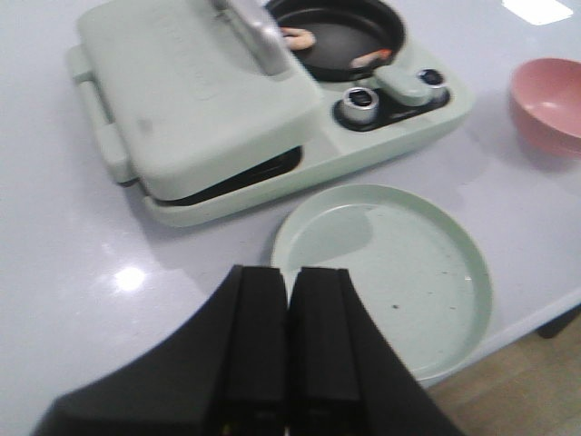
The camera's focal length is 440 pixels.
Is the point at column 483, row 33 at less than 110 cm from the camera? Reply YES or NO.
YES.
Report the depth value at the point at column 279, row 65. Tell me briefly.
Looks like 36.7 cm.
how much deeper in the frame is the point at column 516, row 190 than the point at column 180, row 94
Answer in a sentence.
It's 9.2 cm deeper.
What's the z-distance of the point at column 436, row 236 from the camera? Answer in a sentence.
That's 41.8 cm.
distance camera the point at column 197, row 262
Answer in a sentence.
It's 40.0 cm away.
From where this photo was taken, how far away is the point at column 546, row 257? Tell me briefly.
Roughly 41.6 cm from the viewpoint.
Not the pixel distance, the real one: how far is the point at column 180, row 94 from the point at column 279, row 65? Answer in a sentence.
It's about 8.6 cm.
